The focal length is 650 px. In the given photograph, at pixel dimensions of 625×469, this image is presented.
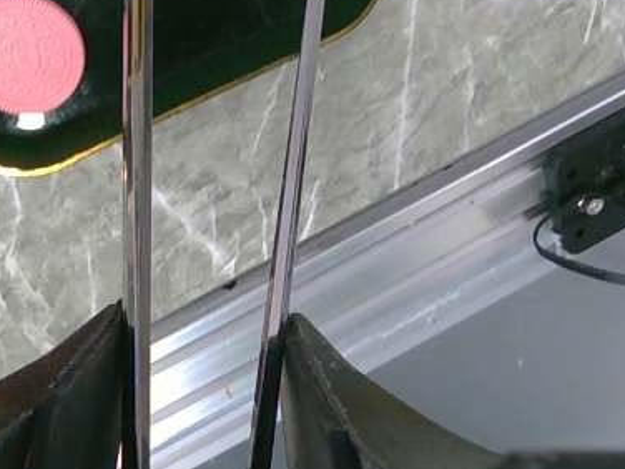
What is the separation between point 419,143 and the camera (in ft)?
1.083

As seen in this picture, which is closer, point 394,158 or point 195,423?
point 394,158

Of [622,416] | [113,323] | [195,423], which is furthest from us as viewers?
[622,416]

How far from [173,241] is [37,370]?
20.4 centimetres

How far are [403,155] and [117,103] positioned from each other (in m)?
0.143

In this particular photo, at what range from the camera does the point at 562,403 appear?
0.461 m

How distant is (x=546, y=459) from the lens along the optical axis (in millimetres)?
36

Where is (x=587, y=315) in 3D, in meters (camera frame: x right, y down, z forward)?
(0.172, 0.051, 0.432)

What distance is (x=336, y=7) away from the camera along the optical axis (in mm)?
270

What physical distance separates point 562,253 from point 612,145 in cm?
6.7

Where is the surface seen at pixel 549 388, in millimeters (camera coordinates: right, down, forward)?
(155, 102, 448)

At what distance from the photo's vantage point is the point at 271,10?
0.884ft

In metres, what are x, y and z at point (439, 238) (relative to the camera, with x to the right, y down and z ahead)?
(0.067, 0.002, 0.360)

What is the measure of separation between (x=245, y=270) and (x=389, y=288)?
86 millimetres

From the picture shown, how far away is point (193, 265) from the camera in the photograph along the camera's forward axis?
1.018ft

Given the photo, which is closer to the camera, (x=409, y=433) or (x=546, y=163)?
(x=409, y=433)

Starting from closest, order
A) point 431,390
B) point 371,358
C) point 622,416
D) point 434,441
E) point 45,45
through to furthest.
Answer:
point 434,441 → point 45,45 → point 371,358 → point 431,390 → point 622,416

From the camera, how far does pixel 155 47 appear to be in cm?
25.6

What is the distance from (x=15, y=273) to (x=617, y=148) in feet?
1.027

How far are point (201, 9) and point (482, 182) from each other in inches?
6.94

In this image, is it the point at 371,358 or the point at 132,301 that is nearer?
the point at 132,301

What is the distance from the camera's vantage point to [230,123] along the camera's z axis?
287 millimetres

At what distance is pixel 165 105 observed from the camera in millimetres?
253
